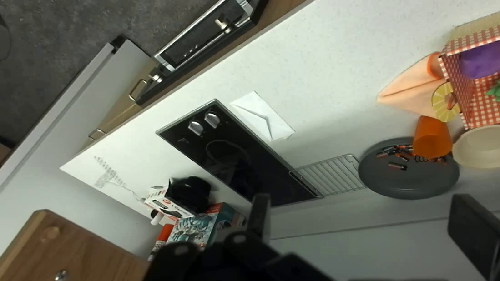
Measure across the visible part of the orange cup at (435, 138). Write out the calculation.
Actual span ~ 7.9 cm
Opposite edges: (414, 134), (452, 142)
Span in the image = sqrt((452 - 414)**2 + (142 - 134)**2) = 39 px
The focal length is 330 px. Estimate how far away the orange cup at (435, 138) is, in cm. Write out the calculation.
Depth = focal length * actual span / span in the image = 330 * 7.9 / 39 = 66.8 cm
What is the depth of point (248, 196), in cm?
125.5
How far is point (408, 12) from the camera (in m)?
0.579
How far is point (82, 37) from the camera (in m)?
2.125
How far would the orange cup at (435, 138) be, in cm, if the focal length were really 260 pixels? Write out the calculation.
Depth = focal length * actual span / span in the image = 260 * 7.9 / 39 = 52.7 cm
